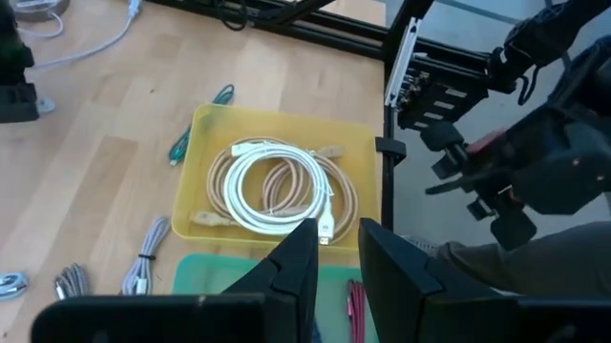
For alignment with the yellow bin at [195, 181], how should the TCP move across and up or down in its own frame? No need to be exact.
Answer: The gripper should go 171 mm left and 103 mm down.
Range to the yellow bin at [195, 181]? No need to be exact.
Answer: 436 mm.
